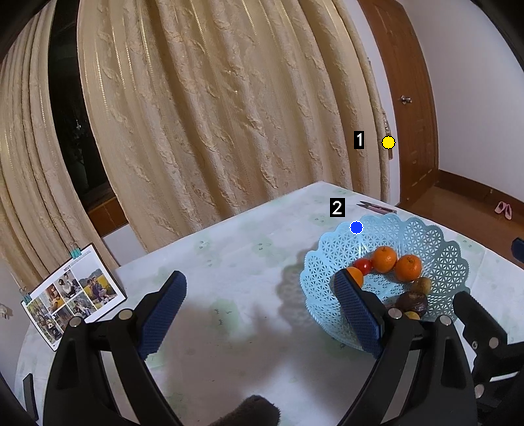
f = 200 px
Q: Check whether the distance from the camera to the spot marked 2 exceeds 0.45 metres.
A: No
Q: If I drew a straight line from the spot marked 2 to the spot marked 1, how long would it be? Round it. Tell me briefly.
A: Roughly 1.10 metres.
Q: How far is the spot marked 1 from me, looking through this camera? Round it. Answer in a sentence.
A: The depth is 1.02 metres.
